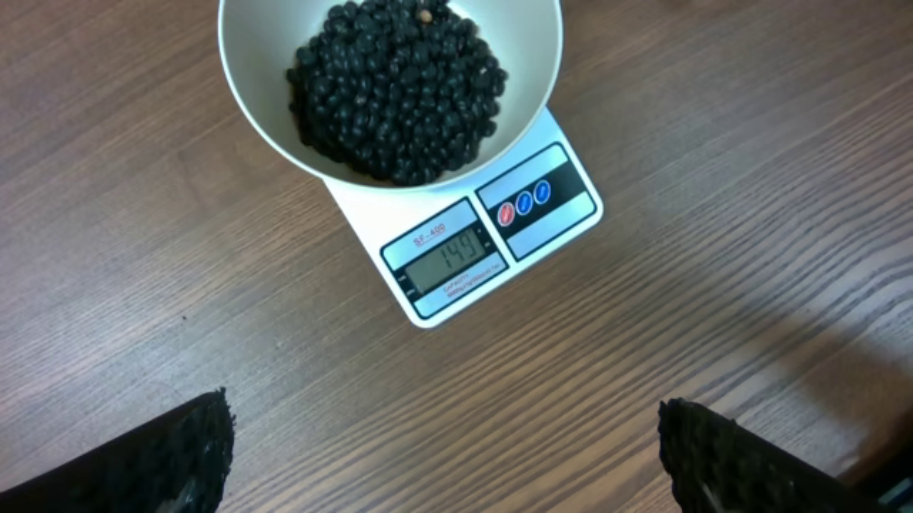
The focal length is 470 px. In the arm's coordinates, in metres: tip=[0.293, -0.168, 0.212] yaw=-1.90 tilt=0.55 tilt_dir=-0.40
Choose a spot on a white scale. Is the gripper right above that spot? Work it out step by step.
White scale: at (454, 240)
Spot straight below the gripper: (441, 336)
Error right in the image ≈ 0.008 m
Error up in the image ≈ 0.064 m
Image right, in the arm's axes = (cos(yaw), sin(yaw)) = (cos(-1.90), sin(-1.90)) = (-0.323, -0.946)
Image up, in the arm's axes = (-sin(yaw), cos(yaw)) = (0.946, -0.323)
Move = error right × image right + error up × image up = 0.008 × (-0.323, -0.946) + 0.064 × (0.946, -0.323) = (0.058, -0.028) m
Target = tip + move = (0.293, -0.168) + (0.058, -0.028) = (0.351, -0.196) m
Length of the move = √(0.058² + (-0.028)²) = 0.064 m
Lined up (within 0.02 m)? 0.064 ≥ 0.02, so no
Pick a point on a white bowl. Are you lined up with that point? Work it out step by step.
White bowl: at (267, 27)
Spot straight below the gripper: (441, 336)
Error right in the image ≈ -0.099 m
Error up in the image ≈ 0.172 m
Image right, in the arm's axes = (cos(yaw), sin(yaw)) = (cos(-1.90), sin(-1.90)) = (-0.323, -0.946)
Image up, in the arm's axes = (-sin(yaw), cos(yaw)) = (0.946, -0.323)
Move = error right × image right + error up × image up = -0.099 × (-0.323, -0.946) + 0.172 × (0.946, -0.323) = (0.195, 0.038) m
Target = tip + move = (0.293, -0.168) + (0.195, 0.038) = (0.488, -0.130) m
Length of the move = √(0.195² + 0.038²) = 0.199 m
Lined up (within 0.02 m)? 0.199 ≥ 0.02, so no
